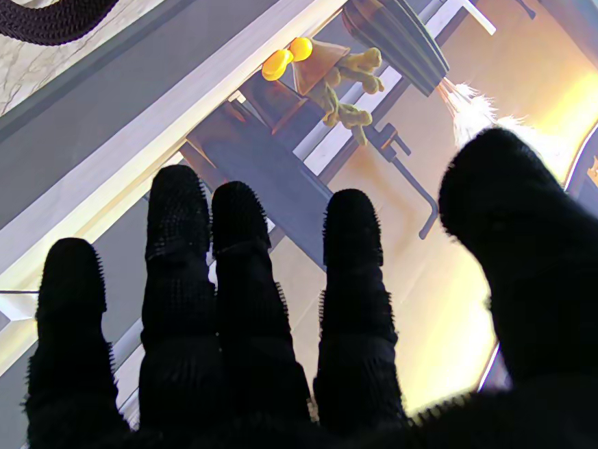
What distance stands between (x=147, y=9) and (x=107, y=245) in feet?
0.917

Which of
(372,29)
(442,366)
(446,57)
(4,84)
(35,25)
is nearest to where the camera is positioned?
(35,25)

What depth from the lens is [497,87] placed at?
2.228 ft

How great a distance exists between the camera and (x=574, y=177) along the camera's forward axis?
0.731m

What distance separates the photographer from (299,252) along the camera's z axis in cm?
45.5

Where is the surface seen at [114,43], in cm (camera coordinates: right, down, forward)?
(-21.0, -20.6, 39.7)

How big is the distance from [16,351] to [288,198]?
1.055 ft

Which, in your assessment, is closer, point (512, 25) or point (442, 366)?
point (442, 366)

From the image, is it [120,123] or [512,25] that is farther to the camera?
[512,25]

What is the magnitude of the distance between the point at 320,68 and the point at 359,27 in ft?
0.358

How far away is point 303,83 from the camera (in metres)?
0.503

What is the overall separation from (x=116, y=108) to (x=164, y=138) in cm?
6.1

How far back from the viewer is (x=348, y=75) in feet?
1.767

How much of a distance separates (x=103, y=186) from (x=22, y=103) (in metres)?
0.117

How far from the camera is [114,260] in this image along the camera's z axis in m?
0.362

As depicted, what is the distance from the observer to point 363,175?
0.517 metres

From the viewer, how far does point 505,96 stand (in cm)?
68.4

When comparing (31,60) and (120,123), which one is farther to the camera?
(120,123)

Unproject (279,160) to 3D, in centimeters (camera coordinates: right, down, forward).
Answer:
(-2.6, -7.9, 46.5)

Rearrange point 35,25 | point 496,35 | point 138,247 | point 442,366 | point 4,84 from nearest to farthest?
point 35,25 < point 4,84 < point 138,247 < point 442,366 < point 496,35

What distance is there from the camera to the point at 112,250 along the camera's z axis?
0.363 meters

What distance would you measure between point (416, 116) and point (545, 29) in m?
0.412

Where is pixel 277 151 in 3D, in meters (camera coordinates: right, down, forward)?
(-0.028, -0.092, 0.466)
